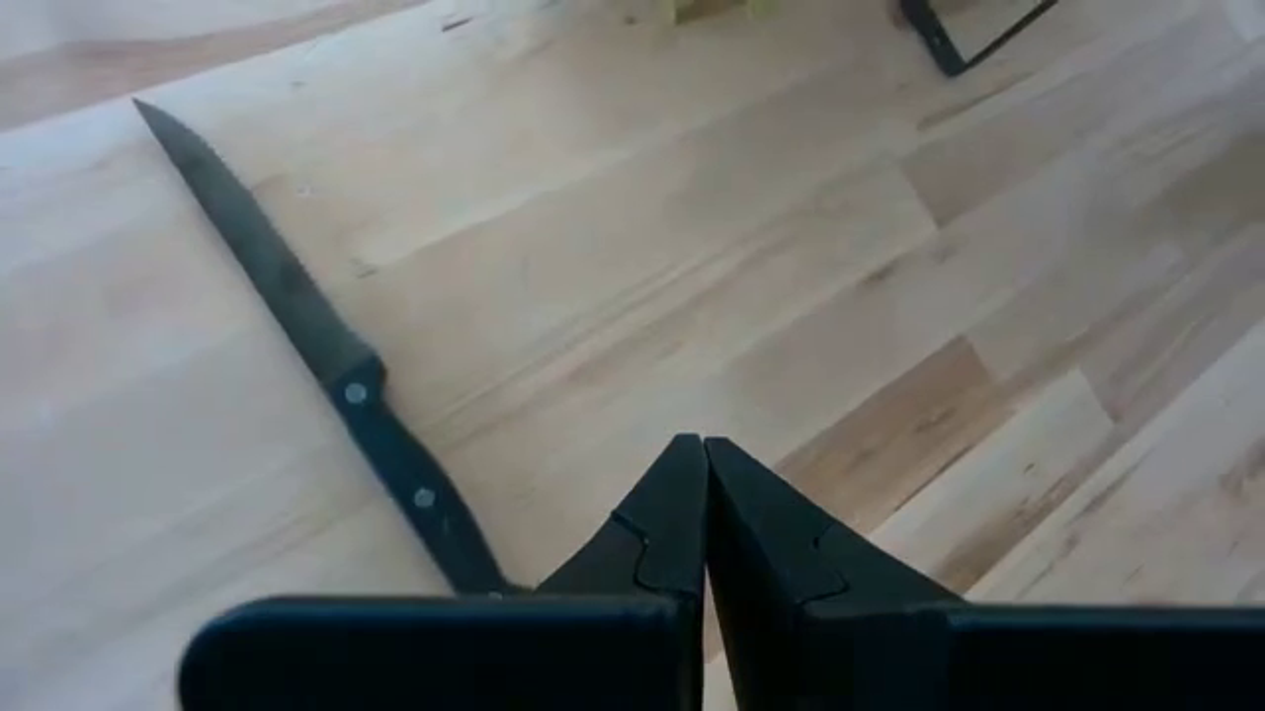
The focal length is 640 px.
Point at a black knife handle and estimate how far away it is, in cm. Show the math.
Position in the image: (406, 467)
Endpoints: (395, 503), (445, 472)
Size in pixels = √((445 - 395)² + (503 - 472)²) = 59 px
True size ≈ 1.8 cm
Depth = focal length × true size / size in pixels = 640 × 1.8 / 59 = 19.5 cm
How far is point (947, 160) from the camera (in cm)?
30.2
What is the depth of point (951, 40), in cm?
31.8
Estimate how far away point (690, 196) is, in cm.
25.9
